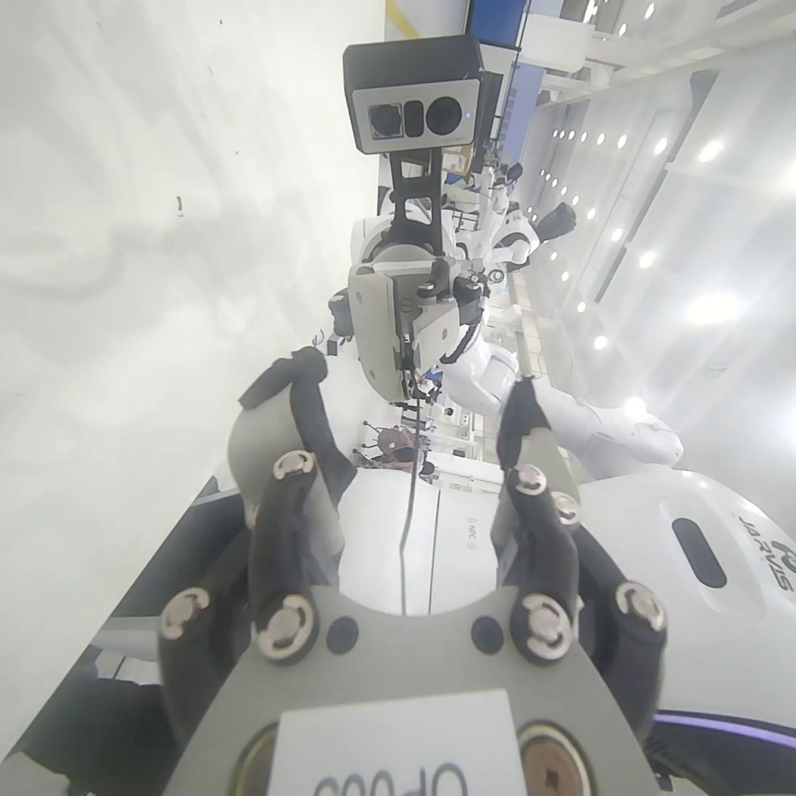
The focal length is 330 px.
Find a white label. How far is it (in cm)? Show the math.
Position in the image: (453, 745)
Endpoints: (277, 742), (515, 742)
Span in the image = 515 - 277 = 238 px
True span ~ 3.4 cm
Depth = focal length * true span / span in the image = 330 * 3.4 / 238 = 4.7 cm
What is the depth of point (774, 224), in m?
3.711
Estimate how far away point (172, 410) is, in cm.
24.4
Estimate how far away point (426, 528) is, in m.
0.380
